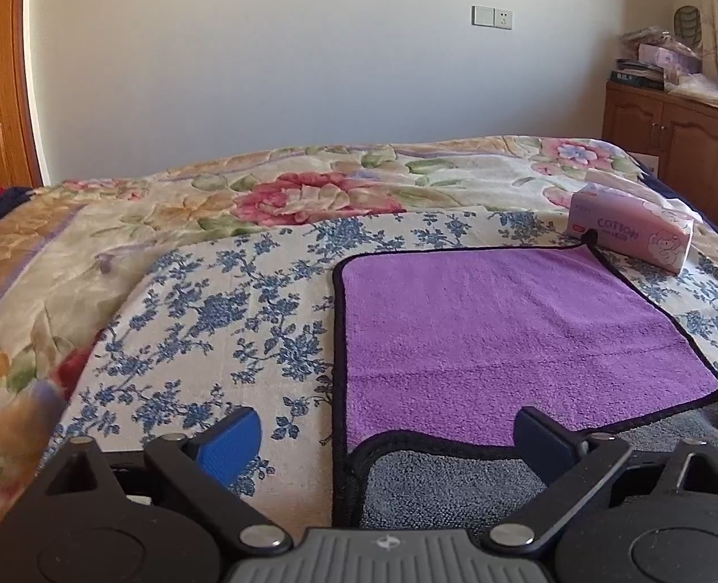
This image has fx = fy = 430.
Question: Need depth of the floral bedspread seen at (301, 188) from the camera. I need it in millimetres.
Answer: 703 millimetres

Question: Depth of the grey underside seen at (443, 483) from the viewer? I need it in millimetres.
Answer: 167 millimetres

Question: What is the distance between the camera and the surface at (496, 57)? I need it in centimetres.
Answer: 143 centimetres

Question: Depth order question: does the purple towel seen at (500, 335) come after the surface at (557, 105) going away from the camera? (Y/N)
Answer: N

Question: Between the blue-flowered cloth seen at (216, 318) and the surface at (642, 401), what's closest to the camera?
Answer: the surface at (642, 401)

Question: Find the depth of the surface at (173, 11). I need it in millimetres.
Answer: 1215 millimetres

